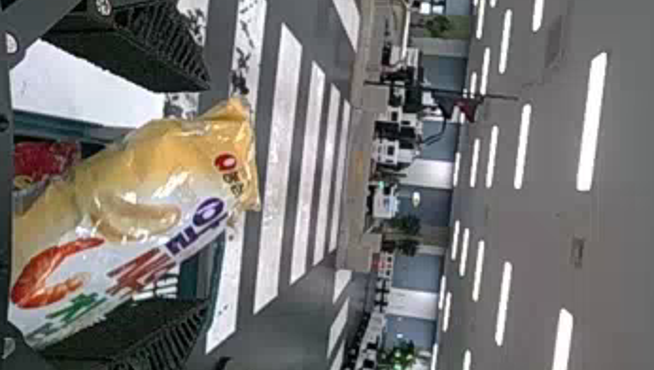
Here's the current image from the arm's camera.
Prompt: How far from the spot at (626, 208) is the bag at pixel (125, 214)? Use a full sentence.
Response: A straight line from the bag at pixel (125, 214) to the spot at (626, 208) would be 355.3 cm long.

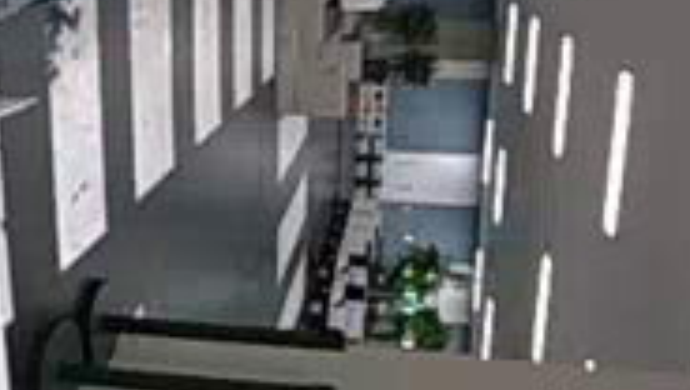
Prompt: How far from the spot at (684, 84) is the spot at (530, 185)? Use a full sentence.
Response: A straight line from the spot at (530, 185) to the spot at (684, 84) would be 496.2 cm long.

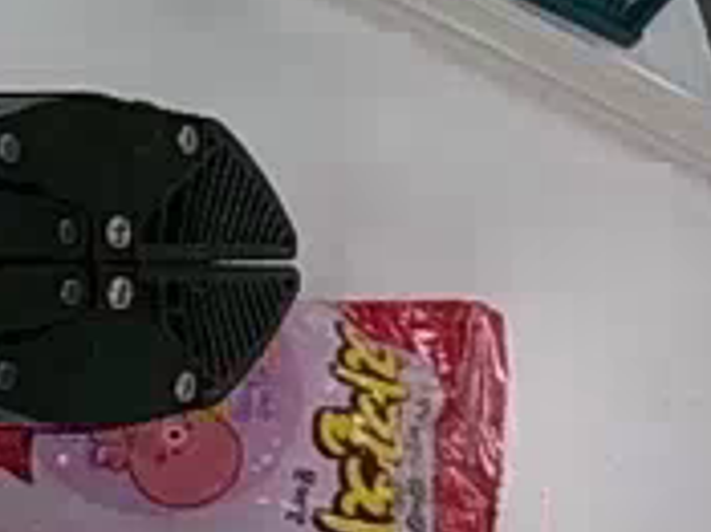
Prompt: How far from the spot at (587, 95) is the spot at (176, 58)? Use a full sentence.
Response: A straight line from the spot at (176, 58) to the spot at (587, 95) would be 25.0 cm long.

